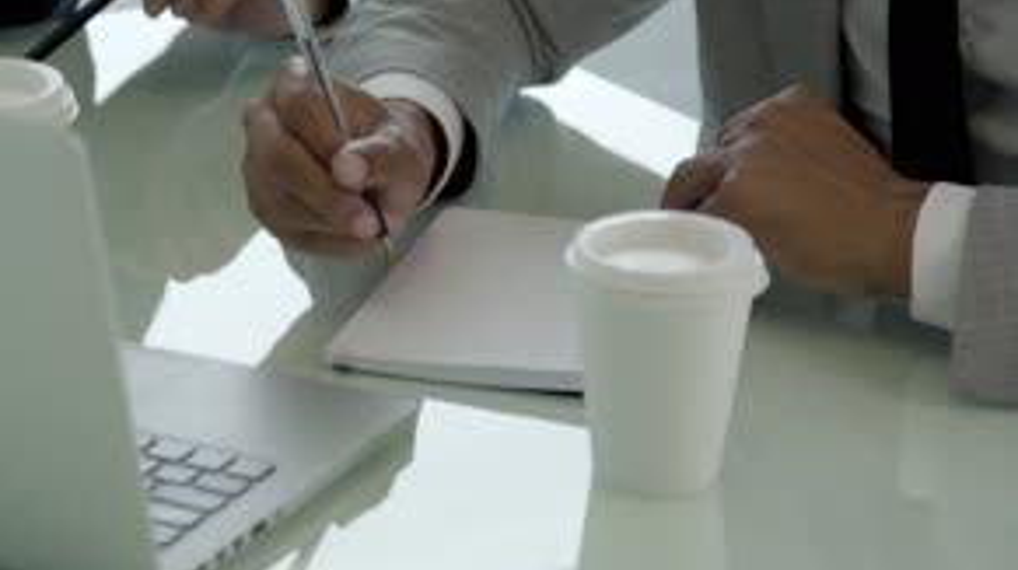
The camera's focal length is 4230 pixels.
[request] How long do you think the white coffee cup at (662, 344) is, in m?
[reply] 0.12 metres
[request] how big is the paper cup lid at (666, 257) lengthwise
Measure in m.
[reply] 0.08 metres
